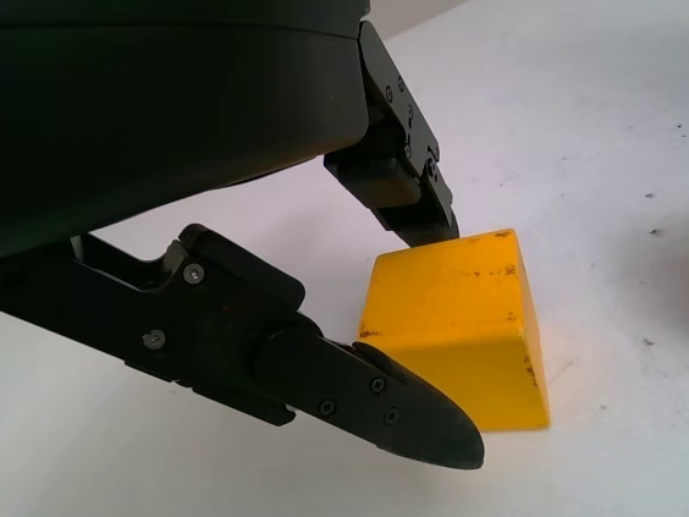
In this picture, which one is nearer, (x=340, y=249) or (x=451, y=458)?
(x=451, y=458)

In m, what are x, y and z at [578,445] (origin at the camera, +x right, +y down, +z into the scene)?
(0.074, 0.059, 0.155)

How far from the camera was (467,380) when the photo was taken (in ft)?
0.488

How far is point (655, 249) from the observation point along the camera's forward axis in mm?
192

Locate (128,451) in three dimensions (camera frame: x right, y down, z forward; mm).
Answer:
(-102, 91, 224)

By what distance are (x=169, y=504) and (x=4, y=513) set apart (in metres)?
0.097

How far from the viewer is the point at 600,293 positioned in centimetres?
18.8

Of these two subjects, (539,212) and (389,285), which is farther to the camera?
(539,212)

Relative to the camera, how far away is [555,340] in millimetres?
182

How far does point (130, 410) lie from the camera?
244 mm

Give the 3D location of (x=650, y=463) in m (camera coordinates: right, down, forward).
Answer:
(0.090, 0.060, 0.146)

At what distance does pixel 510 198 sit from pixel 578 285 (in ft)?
0.225

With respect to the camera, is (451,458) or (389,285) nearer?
(451,458)

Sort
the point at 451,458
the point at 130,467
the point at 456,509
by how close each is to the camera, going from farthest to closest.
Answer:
the point at 130,467 > the point at 456,509 > the point at 451,458

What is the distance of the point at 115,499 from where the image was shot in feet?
0.680

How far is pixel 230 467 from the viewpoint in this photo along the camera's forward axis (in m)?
0.198

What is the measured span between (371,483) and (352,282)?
10.6 centimetres

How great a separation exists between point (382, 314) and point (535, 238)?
0.101 metres

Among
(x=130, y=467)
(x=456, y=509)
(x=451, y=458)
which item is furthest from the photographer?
(x=130, y=467)

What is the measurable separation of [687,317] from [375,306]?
0.110 metres

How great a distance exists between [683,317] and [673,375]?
24 millimetres

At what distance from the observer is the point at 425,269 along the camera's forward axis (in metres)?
0.164

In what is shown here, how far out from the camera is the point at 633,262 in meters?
0.192
